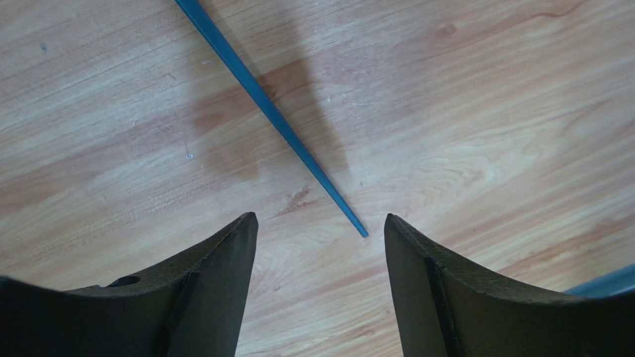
Relative to the gripper, is the slim dark blue-grey stick on the left?
A. No B. Yes
B
Depth reading at the slim dark blue-grey stick?
A. 5 in B. 2 in C. 11 in D. 1 in
A
